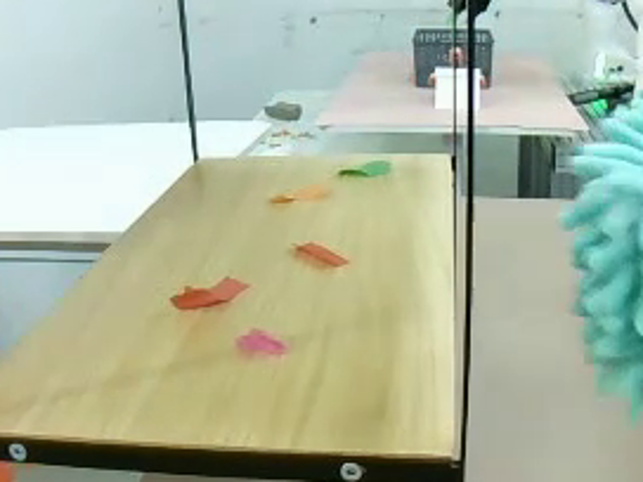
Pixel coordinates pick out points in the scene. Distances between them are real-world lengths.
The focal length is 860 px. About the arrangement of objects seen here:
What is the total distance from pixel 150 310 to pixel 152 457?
118 mm

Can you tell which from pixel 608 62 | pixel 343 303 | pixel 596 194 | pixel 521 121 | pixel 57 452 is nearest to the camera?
pixel 596 194

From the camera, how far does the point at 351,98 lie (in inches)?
86.21

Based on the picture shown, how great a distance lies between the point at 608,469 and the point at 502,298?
0.878 feet

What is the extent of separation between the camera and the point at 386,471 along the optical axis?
0.29m

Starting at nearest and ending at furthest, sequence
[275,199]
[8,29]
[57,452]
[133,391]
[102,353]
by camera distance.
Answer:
[57,452] → [133,391] → [102,353] → [275,199] → [8,29]

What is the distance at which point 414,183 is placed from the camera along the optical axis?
0.58 m

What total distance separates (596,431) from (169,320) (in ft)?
1.10

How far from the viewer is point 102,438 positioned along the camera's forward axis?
30.0cm

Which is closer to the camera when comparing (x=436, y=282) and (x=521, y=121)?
(x=436, y=282)

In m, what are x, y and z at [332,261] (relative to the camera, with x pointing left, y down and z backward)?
(-0.006, 0.010, -0.455)

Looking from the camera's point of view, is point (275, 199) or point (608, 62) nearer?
point (275, 199)

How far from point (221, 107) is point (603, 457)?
11.006ft

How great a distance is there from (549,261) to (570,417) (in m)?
0.30

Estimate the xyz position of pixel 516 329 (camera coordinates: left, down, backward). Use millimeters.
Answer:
(-170, 75, -727)

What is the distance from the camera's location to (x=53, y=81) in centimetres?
242.3

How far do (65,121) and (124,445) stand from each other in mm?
2336

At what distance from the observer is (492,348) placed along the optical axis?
2.273 ft

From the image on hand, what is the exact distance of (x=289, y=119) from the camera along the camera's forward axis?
2.65m

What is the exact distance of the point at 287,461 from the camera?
0.957ft

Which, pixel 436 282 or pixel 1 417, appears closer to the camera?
pixel 1 417

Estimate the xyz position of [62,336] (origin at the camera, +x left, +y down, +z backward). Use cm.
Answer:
(12.0, 4.3, -38.3)

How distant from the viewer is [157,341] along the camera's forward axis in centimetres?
37.3
